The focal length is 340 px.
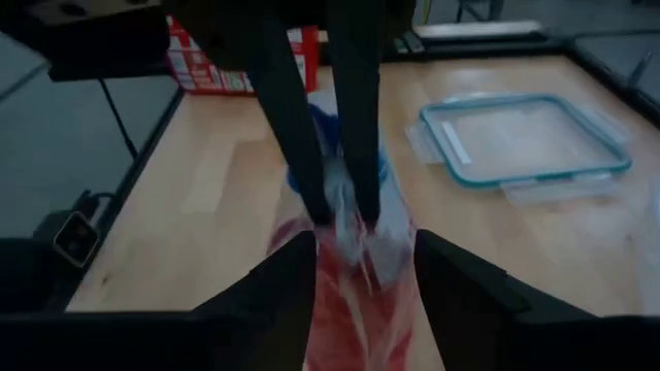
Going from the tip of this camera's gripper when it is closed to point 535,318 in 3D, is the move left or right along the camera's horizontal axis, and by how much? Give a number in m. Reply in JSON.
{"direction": "right", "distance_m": 0.023}

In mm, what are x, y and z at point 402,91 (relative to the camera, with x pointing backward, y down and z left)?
(-570, -163, -118)

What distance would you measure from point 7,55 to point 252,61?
363.7cm

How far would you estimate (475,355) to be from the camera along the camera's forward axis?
0.069 meters

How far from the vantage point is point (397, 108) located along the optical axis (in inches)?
20.90

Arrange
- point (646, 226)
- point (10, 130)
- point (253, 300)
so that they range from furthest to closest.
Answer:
1. point (10, 130)
2. point (646, 226)
3. point (253, 300)

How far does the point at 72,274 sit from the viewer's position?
0.325 m

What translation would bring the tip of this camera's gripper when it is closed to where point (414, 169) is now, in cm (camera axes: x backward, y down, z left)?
(-31.9, -4.0, -9.2)

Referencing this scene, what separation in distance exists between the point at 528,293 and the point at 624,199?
43.1cm

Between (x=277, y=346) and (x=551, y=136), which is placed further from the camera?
(x=551, y=136)

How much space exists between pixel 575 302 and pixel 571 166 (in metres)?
0.196

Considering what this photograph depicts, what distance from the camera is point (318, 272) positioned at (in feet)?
0.321

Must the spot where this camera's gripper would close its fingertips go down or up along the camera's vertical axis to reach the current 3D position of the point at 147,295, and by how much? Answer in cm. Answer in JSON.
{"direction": "down", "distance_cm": 8.5}

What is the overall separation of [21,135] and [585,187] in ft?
8.086

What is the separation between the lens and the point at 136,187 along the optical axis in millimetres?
425

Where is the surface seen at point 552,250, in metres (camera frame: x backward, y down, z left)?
(-0.334, 0.065, -0.220)

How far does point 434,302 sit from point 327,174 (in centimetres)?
4.4

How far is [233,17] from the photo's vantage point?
0.287 ft

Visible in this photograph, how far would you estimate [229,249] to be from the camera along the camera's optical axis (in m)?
0.351

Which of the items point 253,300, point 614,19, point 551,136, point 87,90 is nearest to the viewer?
point 253,300

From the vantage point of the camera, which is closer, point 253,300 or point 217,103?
point 253,300

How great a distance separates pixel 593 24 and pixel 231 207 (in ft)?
11.550

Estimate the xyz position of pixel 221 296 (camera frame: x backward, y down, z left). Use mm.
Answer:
(-64, 21, 22)

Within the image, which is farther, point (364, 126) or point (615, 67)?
point (615, 67)

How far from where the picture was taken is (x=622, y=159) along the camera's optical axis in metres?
0.416

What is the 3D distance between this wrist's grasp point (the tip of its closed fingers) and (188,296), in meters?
0.267

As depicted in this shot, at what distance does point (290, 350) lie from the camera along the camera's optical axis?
72mm
